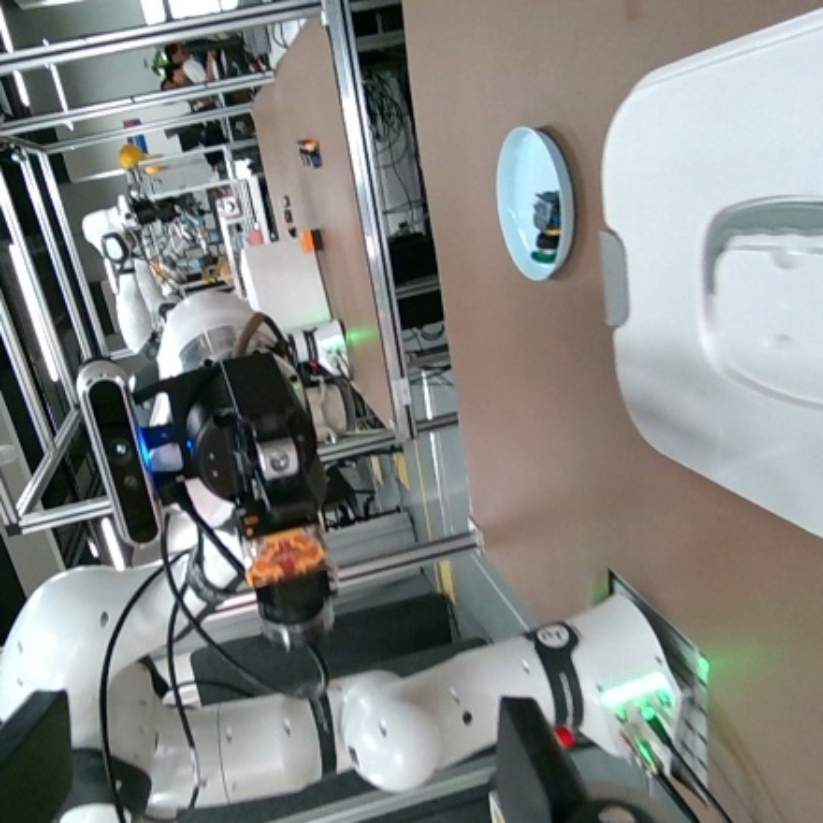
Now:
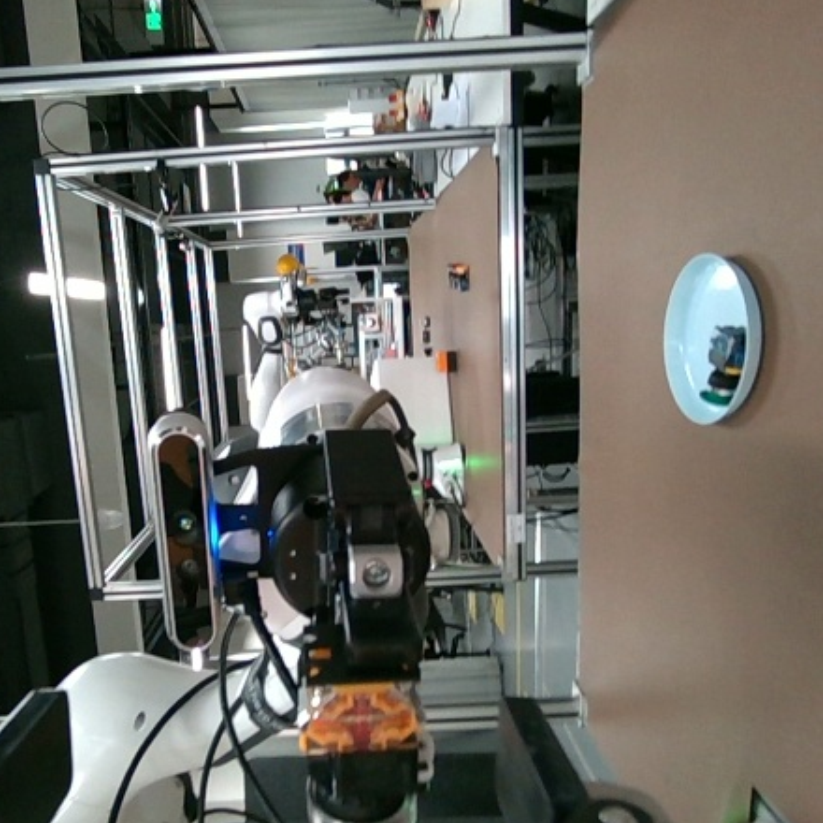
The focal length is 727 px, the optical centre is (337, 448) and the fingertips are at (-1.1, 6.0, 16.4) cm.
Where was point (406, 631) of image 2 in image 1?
[306, 494]
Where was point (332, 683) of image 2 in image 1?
[262, 536]
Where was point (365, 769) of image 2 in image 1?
[295, 589]
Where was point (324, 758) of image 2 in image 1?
[266, 587]
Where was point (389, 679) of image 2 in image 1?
[300, 526]
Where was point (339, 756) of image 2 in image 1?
[276, 584]
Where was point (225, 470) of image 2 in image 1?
[142, 400]
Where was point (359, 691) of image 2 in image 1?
[281, 538]
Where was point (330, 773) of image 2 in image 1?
[272, 595]
